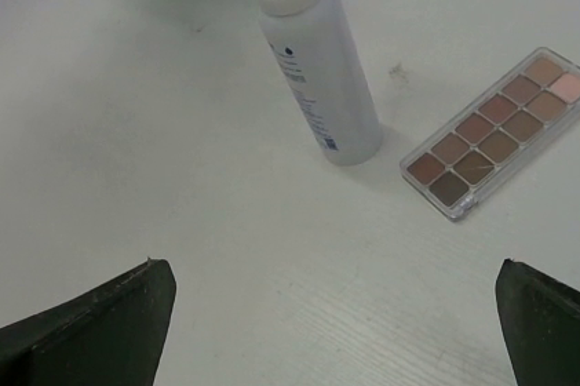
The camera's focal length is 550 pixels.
To push the white bottle located at (x=303, y=22) away from the palette, should I put my hand on the left or right side of the white bottle located at (x=303, y=22), as seen from the camera? right
Suppose a toss meant for the white bottle located at (x=303, y=22) hit the palette instead. Did it go wide to the left or right of the target, as seen by the camera? right
